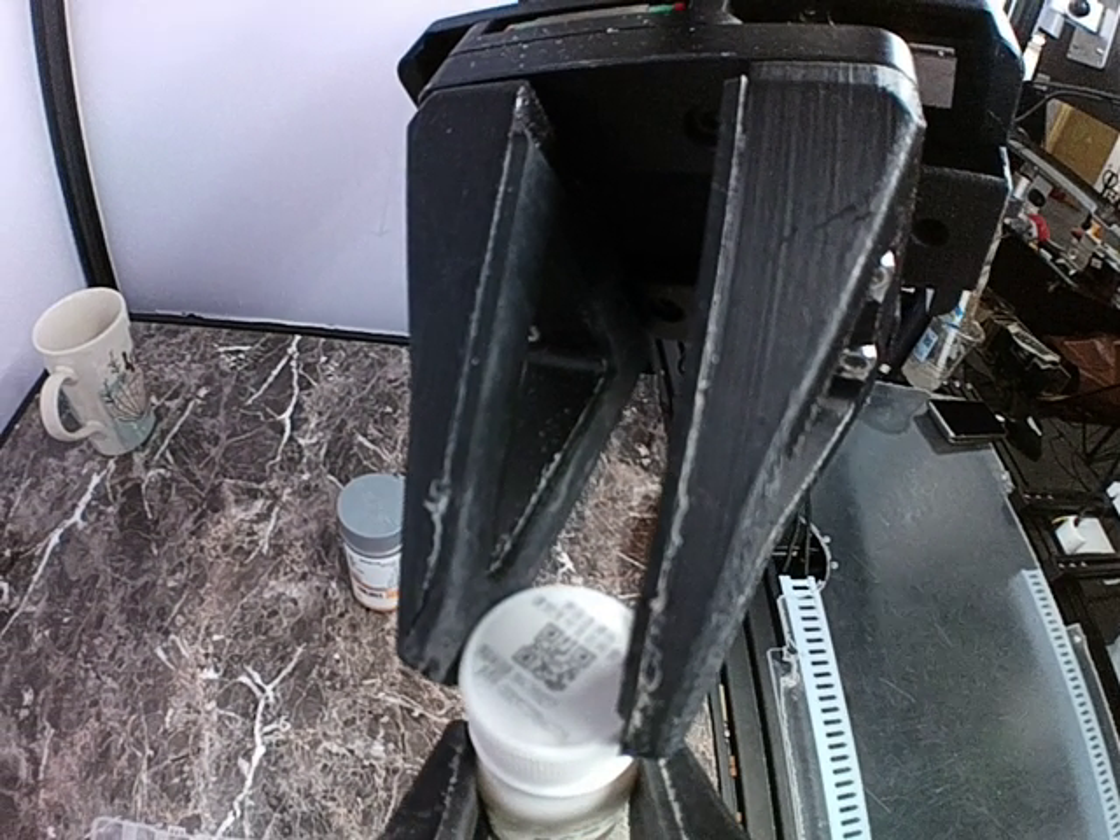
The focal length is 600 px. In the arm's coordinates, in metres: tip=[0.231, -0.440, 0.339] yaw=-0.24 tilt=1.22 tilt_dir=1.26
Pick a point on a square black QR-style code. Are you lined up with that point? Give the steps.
Square black QR-style code: at (553, 657)
Going straight down, the gripper lands at: (559, 741)
Offset right in the image ≈ -0.006 m
Offset up in the image ≈ 0.003 m
Image right, in the arm's axes = (cos(yaw), sin(yaw)) = (cos(-0.24), sin(-0.24)) = (0.971, -0.238)
Image up, in the arm's axes = (-sin(yaw), cos(yaw)) = (0.238, 0.971)
Move = offset right × image right + offset up × image up = -0.006 × (0.971, -0.238) + 0.003 × (0.238, 0.971) = (-0.005, 0.004) m
New position = tip + move = (0.231, -0.440) + (-0.005, 0.004) = (0.226, -0.436) m
Length of the move = √((-0.005)² + 0.004²) = 0.006 m
Lined up (within 0.02 m)? 0.006 < 0.02, so yes
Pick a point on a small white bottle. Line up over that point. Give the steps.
Small white bottle: at (371, 503)
Going straight down, the gripper lands at: (559, 741)
Offset right in the image ≈ -0.081 m
Offset up in the image ≈ 0.205 m
Image right, in the arm's axes = (cos(yaw), sin(yaw)) = (cos(-0.24), sin(-0.24)) = (0.971, -0.238)
Image up, in the arm's axes = (-sin(yaw), cos(yaw)) = (0.238, 0.971)
Move = offset right × image right + offset up × image up = -0.081 × (0.971, -0.238) + 0.205 × (0.238, 0.971) = (-0.030, 0.218) m
New position = tip + move = (0.231, -0.440) + (-0.030, 0.218) = (0.201, -0.222) m
Length of the move = √((-0.030)² + 0.218²) = 0.220 m
Already lined up (within 0.02 m)? 0.220 ≥ 0.02, so no
